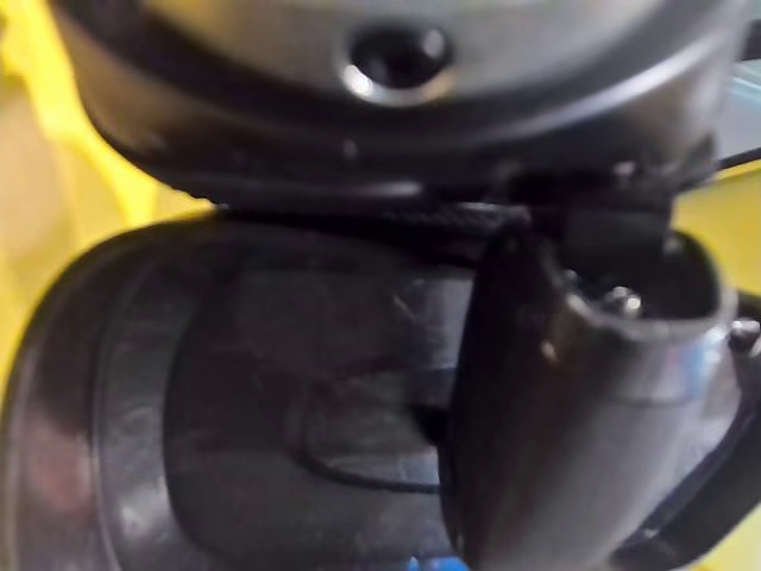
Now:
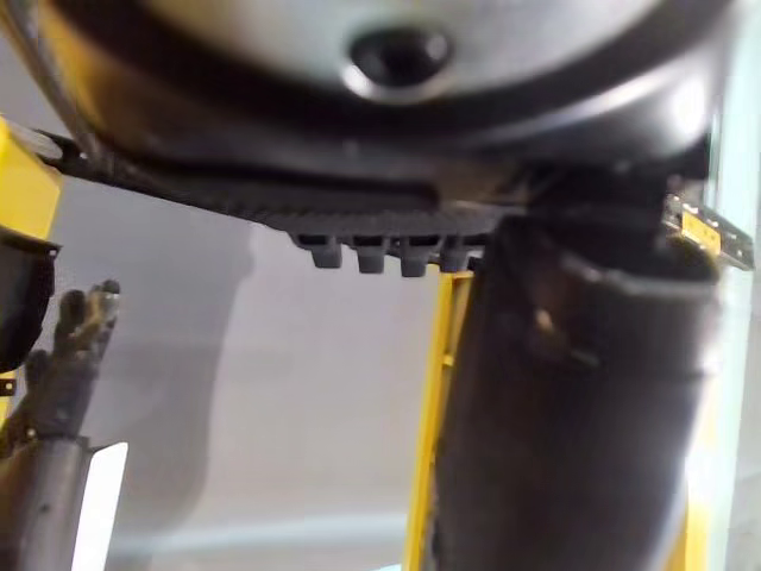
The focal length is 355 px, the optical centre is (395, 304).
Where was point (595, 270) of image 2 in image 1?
moved
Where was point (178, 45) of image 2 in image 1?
on the gripper
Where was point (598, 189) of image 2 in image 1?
moved
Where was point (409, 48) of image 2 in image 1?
on the gripper
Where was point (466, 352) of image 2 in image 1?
on the gripper
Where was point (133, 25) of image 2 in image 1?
on the gripper
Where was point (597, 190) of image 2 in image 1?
moved
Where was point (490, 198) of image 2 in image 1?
on the gripper
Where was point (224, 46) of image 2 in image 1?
on the gripper
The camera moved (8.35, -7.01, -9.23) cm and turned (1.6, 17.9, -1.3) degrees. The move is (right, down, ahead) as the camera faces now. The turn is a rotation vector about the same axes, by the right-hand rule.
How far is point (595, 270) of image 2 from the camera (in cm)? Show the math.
Match in image 1: it moved, so can't triangulate
Depth by eye ≈ 4.7 cm
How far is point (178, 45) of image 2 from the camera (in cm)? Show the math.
Match in image 1: it moves with the camera, so can't triangulate
Depth by eye ≈ 4.2 cm
